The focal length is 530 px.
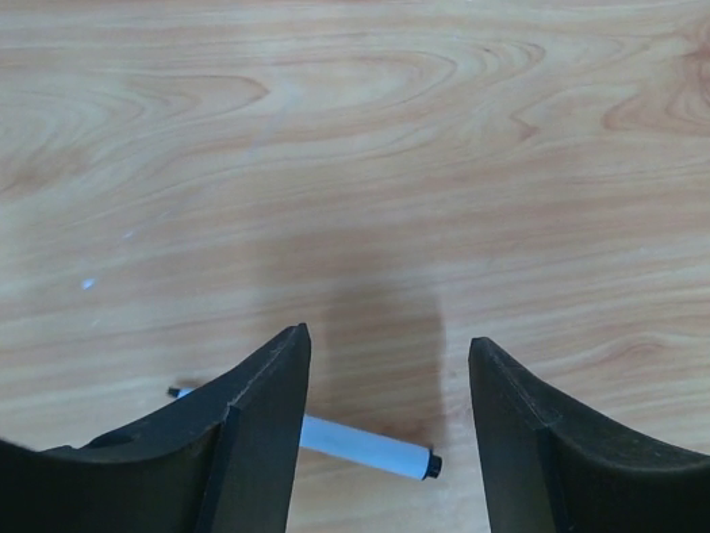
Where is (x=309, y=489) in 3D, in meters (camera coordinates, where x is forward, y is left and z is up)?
(0.168, 0.015, -0.071)

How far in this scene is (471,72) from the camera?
0.18 meters

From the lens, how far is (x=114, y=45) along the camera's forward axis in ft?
0.55

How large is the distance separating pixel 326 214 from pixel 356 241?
0.042ft

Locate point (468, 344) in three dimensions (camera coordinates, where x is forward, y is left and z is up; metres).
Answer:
(0.173, -0.038, -0.026)

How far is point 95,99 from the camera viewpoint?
167 mm

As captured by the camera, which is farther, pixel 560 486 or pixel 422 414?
pixel 422 414

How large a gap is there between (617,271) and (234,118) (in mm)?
138

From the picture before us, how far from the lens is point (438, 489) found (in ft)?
0.56

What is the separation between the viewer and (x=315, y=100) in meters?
0.17

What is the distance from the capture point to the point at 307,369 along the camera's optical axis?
0.486ft

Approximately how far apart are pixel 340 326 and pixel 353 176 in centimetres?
4.9

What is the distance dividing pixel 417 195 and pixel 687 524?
13.9 centimetres

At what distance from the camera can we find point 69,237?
165 millimetres

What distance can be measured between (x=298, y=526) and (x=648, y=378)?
12.9cm

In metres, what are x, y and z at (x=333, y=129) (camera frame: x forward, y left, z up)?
(0.172, 0.007, 0.044)

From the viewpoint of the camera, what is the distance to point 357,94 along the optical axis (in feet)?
0.57

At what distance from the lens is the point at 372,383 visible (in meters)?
0.17

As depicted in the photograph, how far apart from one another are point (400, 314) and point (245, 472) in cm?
9.1

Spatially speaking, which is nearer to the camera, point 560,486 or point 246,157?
point 560,486

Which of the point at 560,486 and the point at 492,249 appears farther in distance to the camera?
the point at 492,249
